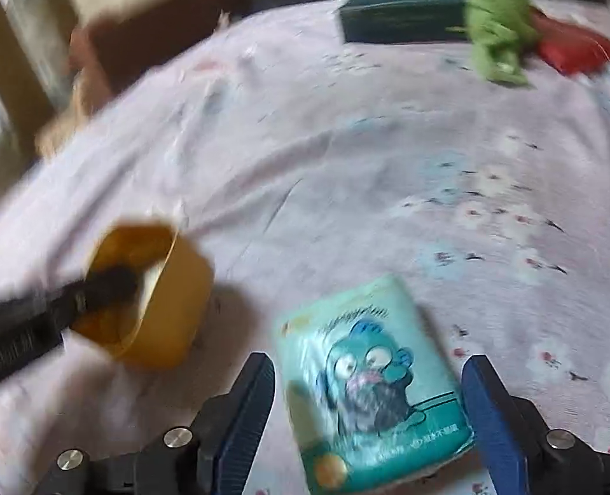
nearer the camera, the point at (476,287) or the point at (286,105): the point at (476,287)
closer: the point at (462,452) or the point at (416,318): the point at (462,452)
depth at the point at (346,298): 14.4 cm
